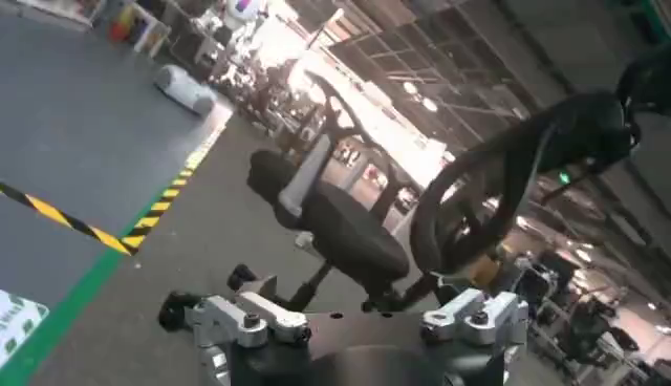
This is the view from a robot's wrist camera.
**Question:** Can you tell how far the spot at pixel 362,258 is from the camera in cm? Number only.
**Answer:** 81.2

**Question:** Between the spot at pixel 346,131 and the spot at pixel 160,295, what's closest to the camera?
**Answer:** spot at pixel 346,131

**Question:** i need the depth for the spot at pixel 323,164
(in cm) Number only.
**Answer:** 76.9

